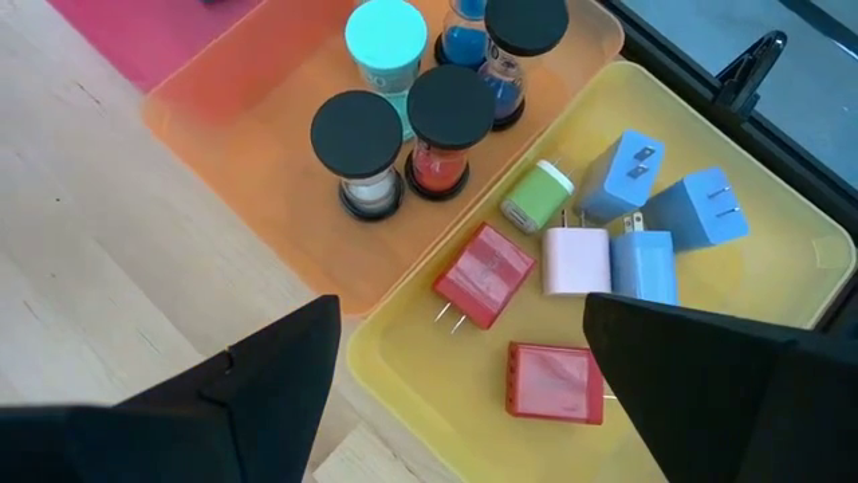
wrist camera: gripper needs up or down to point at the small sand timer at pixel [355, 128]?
up
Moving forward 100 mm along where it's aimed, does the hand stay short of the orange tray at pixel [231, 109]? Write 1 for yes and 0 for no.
1
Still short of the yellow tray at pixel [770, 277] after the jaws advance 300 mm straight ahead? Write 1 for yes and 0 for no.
0
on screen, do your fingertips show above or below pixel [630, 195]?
below
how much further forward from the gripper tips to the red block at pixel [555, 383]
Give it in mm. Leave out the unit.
124
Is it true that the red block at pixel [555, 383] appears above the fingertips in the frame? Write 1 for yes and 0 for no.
0
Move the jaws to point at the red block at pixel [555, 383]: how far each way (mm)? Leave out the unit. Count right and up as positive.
[+68, -120]
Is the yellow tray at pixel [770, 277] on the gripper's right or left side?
right
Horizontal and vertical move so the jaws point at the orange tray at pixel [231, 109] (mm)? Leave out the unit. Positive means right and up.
[-152, +35]
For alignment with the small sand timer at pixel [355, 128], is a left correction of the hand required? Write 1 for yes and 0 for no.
1
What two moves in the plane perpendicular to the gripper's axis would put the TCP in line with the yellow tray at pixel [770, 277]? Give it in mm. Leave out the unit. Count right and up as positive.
[+240, -80]
